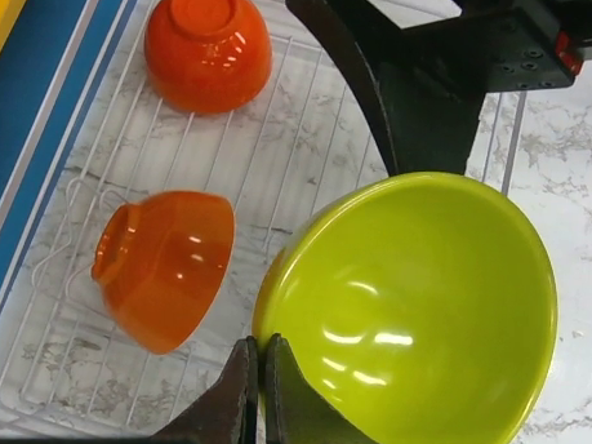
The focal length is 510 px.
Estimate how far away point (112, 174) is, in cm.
43.3
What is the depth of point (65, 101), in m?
0.426
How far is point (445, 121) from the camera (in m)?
0.208
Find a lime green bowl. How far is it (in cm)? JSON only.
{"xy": [412, 297], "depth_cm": 19.8}
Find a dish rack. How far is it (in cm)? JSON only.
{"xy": [53, 369], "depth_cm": 39.7}
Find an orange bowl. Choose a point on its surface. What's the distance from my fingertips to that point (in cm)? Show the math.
Where the fingertips would meet: pixel (263, 350), depth ≈ 14.9 cm
Orange bowl: pixel (208, 53), depth ≈ 38.7 cm
Ahead = object depth - fingertip depth = 38.7 - 14.9 = 23.8 cm
Right of the fingertips ≈ -4.5 cm
Down from the fingertips ≈ -19.8 cm
Distance = sqrt(ahead^2 + right^2 + down^2) = sqrt(23.8^2 + (-4.5)^2 + (-19.8)^2) = 31.3 cm
